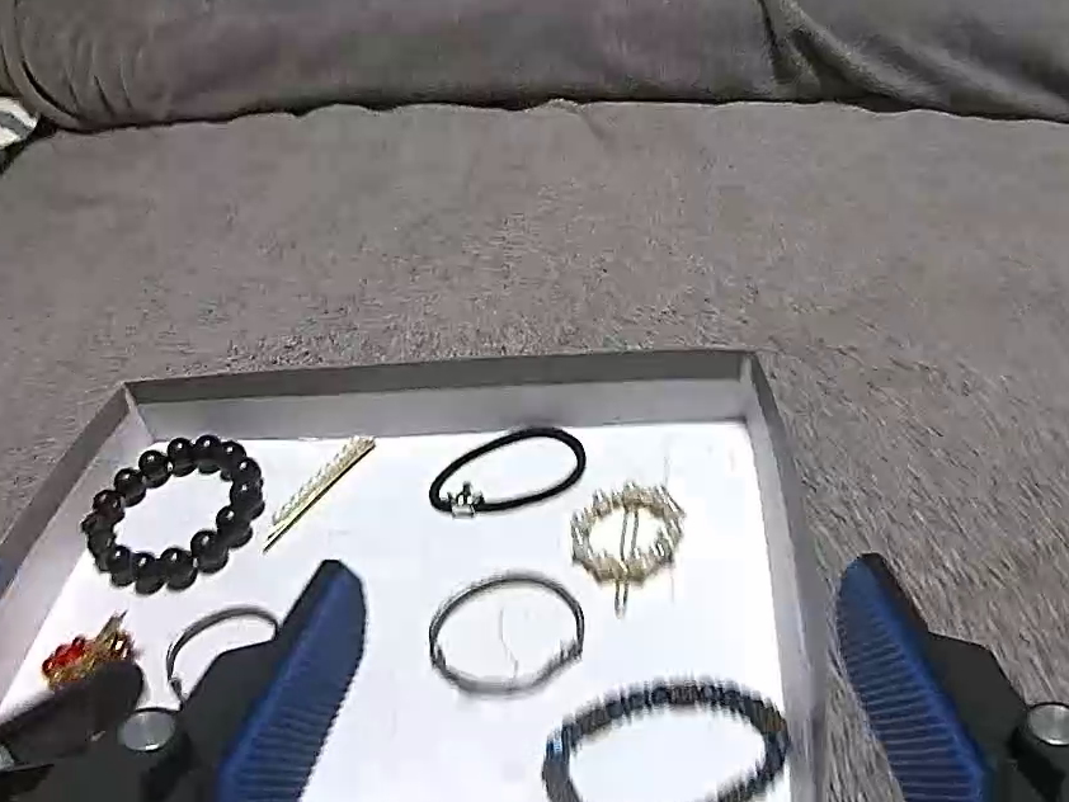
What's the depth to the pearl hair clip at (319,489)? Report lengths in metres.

0.307 metres

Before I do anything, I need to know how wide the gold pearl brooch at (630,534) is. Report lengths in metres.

0.042 metres

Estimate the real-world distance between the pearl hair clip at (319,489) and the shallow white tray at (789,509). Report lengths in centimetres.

18.7 centimetres

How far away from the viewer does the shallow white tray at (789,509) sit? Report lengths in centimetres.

24.5 centimetres

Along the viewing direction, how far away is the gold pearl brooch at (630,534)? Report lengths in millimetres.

273 millimetres

